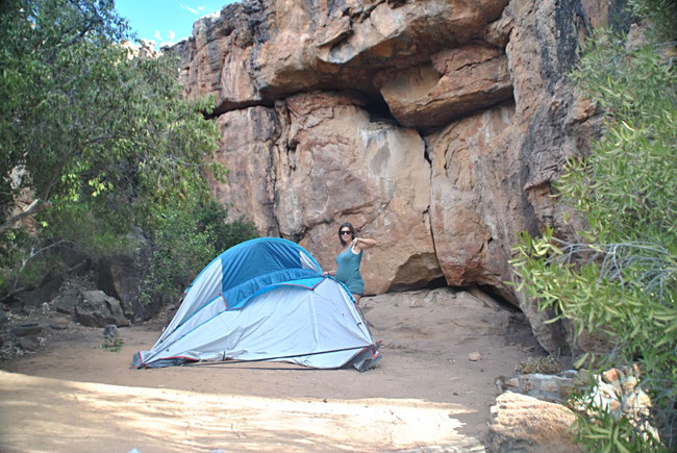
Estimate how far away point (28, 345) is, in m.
6.76
